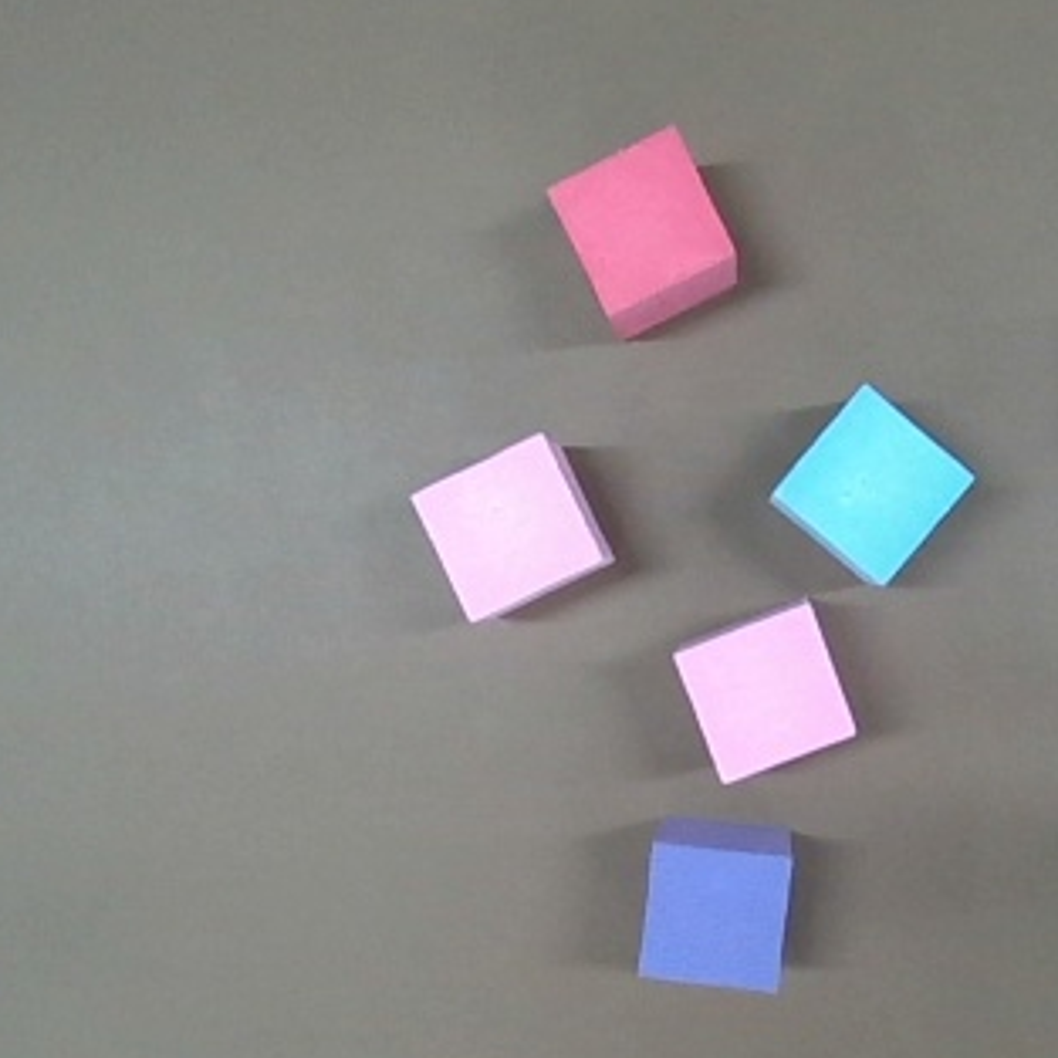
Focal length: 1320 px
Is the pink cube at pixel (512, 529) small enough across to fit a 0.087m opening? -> Yes
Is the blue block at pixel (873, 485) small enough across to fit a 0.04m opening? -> No
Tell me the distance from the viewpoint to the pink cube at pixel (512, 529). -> About 55.6cm.
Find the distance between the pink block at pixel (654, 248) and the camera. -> Its depth is about 54.2cm.
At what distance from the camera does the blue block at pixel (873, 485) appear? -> Looks like 54.5cm.
